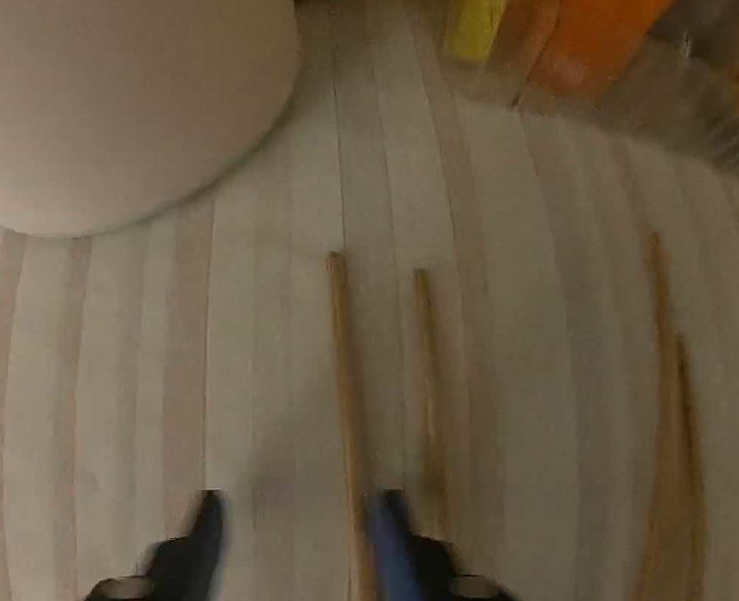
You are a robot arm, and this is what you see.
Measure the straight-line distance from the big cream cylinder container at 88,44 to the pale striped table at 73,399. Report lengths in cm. About 10.7 cm apart.
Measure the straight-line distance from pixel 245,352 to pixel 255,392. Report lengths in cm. About 1.2 cm apart.
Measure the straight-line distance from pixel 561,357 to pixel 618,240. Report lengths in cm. About 5.7 cm apart.
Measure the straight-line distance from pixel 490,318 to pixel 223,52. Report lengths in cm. About 11.2 cm apart.
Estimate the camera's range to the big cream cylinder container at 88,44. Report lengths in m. 0.076 m, roughly.
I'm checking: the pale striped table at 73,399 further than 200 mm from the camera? No
